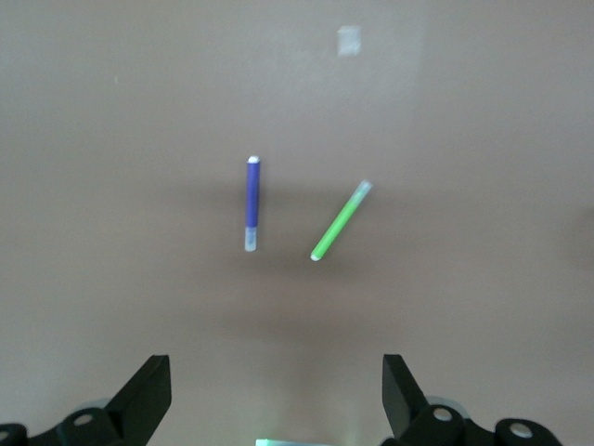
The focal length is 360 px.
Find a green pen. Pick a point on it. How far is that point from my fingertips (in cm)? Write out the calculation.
Where the fingertips would meet: pixel (277, 363), depth: about 16.4 cm
Green pen: pixel (345, 214), depth: about 49.4 cm
Forward = object depth - fingertip depth = 49.4 - 16.4 = 33.0 cm
Right of the fingertips: about 7.3 cm
Down from the fingertips: about -8.0 cm
Distance = sqrt(forward^2 + right^2 + down^2) = sqrt(33.0^2 + 7.3^2 + (-8.0)^2) = 34.7 cm
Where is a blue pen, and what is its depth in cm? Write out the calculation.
Position in the image: (252, 185)
Opposite edges: (249, 251), (253, 156)
Apparent size = sqrt((253 - 249)^2 + (251 - 156)^2) = 95 px
True size: about 13.6 cm
Depth = focal length * true size / apparent size = 360 * 13.6 / 95 = 51.5 cm
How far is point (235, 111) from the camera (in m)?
0.469
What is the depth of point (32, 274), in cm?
55.6
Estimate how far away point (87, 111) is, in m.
0.477
